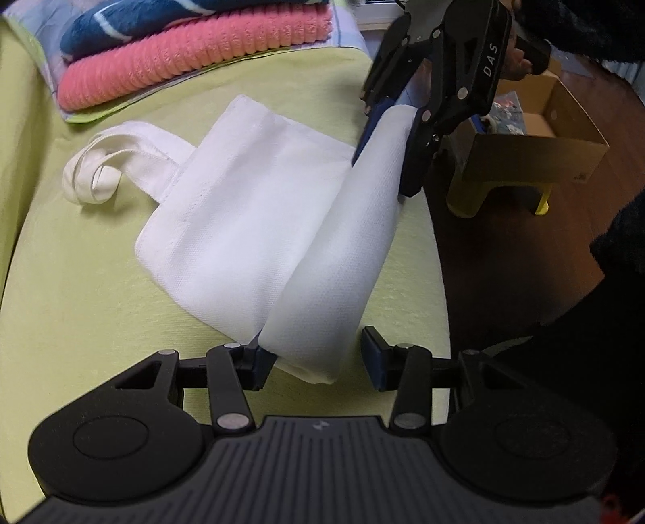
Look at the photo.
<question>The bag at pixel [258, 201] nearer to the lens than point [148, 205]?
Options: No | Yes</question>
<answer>Yes</answer>
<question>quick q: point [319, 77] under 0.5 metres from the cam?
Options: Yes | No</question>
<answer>Yes</answer>
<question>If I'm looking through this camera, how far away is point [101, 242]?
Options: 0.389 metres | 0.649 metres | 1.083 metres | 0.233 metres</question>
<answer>0.233 metres</answer>
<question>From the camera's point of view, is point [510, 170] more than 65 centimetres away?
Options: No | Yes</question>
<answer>No</answer>
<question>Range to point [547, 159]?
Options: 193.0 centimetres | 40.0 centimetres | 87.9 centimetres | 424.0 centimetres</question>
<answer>40.0 centimetres</answer>
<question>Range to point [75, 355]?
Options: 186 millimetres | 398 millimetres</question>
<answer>186 millimetres</answer>
